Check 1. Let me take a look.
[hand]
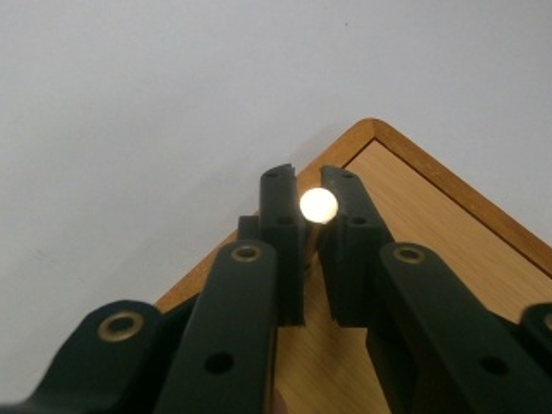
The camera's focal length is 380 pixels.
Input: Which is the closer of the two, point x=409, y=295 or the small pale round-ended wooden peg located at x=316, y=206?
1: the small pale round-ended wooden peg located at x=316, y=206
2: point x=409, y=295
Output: 2
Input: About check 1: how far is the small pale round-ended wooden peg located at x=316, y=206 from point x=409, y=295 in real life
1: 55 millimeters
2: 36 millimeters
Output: 2
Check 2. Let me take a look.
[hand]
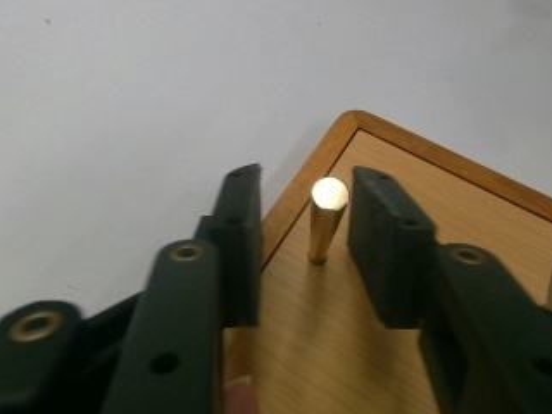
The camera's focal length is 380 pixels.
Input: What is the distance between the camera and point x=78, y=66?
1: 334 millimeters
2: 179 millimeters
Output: 2
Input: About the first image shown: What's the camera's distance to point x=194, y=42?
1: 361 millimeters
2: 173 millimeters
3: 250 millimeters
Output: 2
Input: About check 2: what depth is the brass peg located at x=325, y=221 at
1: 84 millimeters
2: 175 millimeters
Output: 1
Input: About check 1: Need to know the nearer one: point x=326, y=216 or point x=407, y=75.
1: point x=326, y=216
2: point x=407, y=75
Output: 1
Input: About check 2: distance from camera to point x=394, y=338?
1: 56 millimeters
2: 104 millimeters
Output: 2
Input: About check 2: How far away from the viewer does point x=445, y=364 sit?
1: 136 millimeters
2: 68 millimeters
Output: 2
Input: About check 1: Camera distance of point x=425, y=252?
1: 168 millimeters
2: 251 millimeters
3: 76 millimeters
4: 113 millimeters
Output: 3
